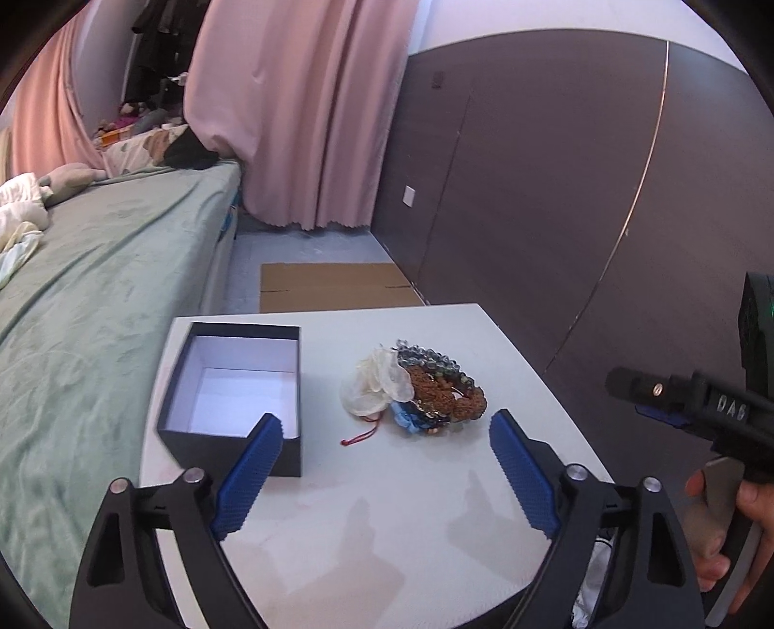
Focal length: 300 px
Q1. So how far away from us is the white pouch at column 375, row 387 in this picture? Answer in millimetres.
A1. Approximately 267 millimetres

Q2. depth from camera for the white table at column 387, row 508
Answer in millimetres.
A2. Approximately 199 millimetres

Q3. Can you estimate how wide the white pouch at column 375, row 387 actually is? Answer in millimetres.
A3. Approximately 66 millimetres

Q4. I want the one farther from the camera, the dark wall panel at column 557, row 194 or the open black box at column 232, row 397.
A4. The dark wall panel

